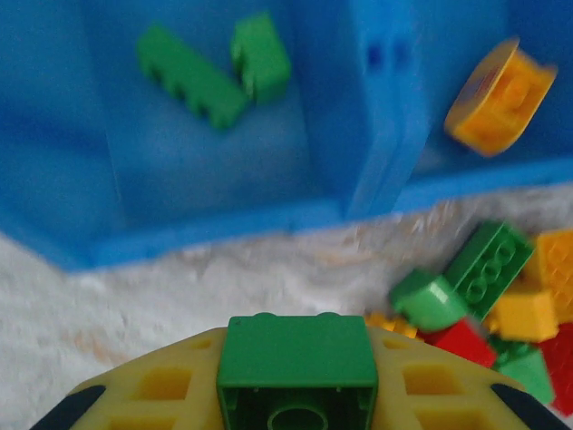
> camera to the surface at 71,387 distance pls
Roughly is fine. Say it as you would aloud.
nine inches
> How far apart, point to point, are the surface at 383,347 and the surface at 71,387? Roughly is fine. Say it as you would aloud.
nine inches
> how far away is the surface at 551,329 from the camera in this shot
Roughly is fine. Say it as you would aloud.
nine inches
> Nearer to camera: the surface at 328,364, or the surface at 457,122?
the surface at 328,364
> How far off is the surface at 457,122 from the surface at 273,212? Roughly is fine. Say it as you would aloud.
five inches
